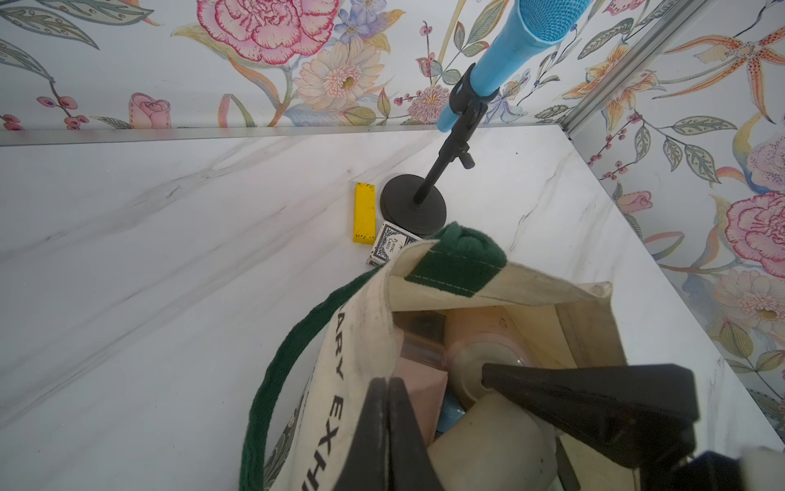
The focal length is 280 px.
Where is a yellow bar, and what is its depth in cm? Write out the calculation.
Position in the image: (364, 212)
Endpoints: (364, 243), (366, 183)
Apparent size = √((366 - 364)² + (243 - 183)²) = 60 px
Real size ≈ 9.2 cm
Depth = focal length · real size / apparent size = 280 · 9.2 / 60 = 42.9 cm
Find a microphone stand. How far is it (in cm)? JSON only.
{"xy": [414, 203], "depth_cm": 42.8}
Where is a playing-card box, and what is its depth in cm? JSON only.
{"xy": [389, 244], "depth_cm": 38.2}
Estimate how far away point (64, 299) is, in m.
0.269
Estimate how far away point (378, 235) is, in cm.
38.5
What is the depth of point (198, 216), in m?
0.341
